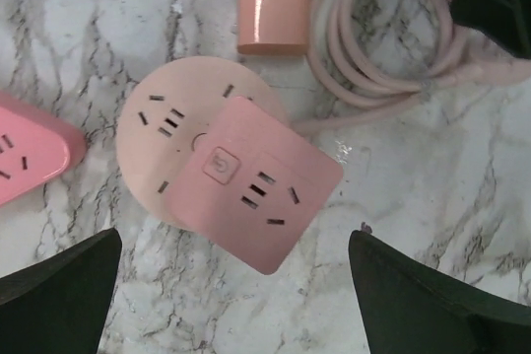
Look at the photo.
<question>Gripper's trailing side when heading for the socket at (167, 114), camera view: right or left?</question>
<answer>right</answer>
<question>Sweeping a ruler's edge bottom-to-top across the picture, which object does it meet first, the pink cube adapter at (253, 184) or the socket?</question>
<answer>the pink cube adapter</answer>
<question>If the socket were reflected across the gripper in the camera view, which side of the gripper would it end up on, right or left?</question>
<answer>right</answer>
